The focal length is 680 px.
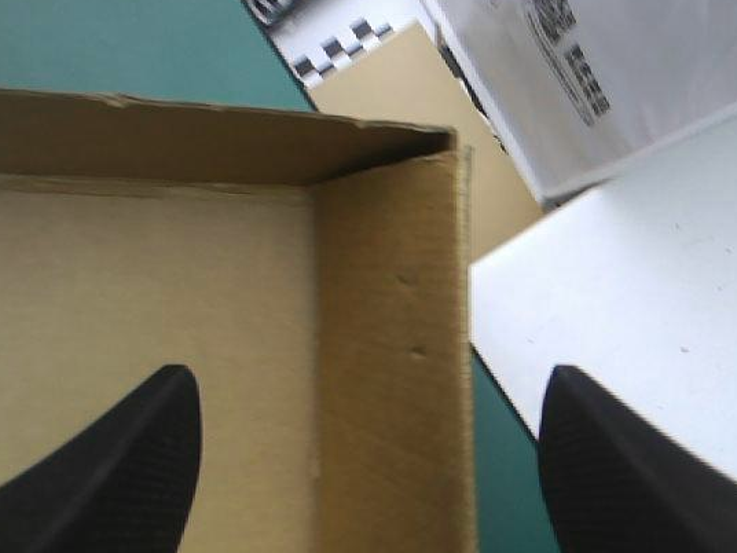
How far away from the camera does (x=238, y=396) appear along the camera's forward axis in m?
0.29

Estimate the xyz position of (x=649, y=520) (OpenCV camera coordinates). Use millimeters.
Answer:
(33, 28, 83)

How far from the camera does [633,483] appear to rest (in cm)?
8.7

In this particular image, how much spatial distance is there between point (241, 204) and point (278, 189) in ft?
0.06

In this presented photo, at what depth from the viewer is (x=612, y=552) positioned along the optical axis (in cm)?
9.4

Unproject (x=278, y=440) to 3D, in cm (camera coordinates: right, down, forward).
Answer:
(-3.8, 6.9, 29.2)

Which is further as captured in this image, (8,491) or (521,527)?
(521,527)

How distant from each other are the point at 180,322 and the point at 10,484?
0.21 meters

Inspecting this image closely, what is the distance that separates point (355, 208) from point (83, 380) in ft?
0.45

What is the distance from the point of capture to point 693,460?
3.55 inches

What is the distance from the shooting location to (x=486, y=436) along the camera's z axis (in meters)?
0.30

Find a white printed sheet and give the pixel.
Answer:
[607,47]

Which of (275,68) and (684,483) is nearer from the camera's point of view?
(684,483)

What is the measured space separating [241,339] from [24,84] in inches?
5.76

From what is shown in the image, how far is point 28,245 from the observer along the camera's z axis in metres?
0.28

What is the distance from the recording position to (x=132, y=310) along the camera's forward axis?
0.29 metres

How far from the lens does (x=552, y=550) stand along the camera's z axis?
0.30 m

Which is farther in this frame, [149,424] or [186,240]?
[186,240]

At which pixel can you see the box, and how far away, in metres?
[125,281], 0.286 metres
